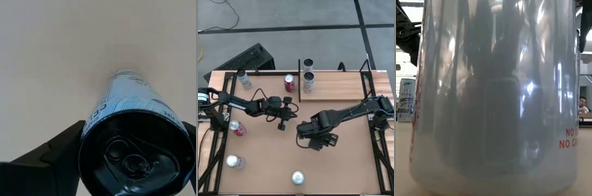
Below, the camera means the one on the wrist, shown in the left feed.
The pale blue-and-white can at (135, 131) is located 3 centimetres from the end effector's fingertips.
